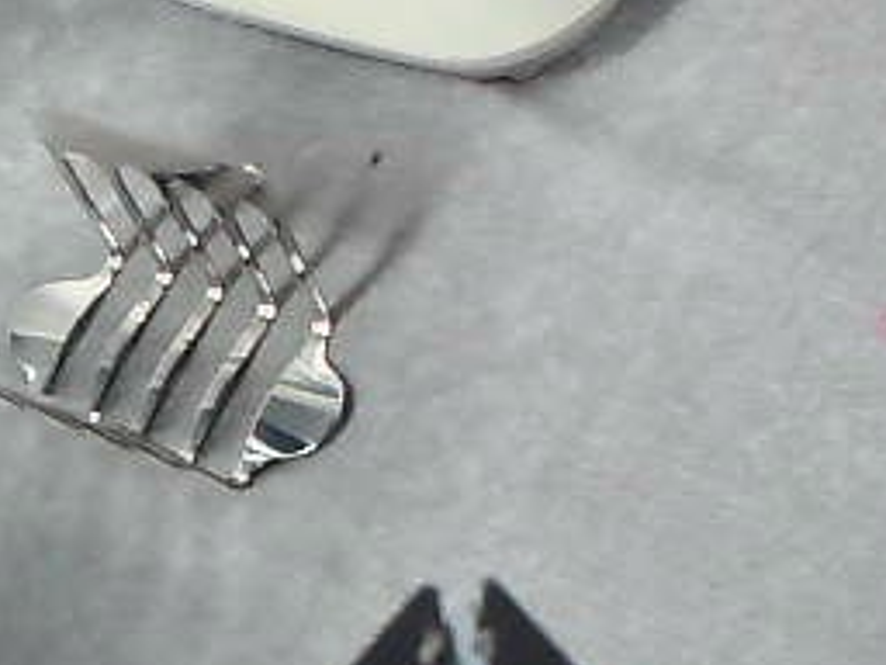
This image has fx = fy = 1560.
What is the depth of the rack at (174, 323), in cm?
47.6
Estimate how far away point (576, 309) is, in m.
0.410
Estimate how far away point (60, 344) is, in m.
0.454
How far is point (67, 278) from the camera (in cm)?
46.6
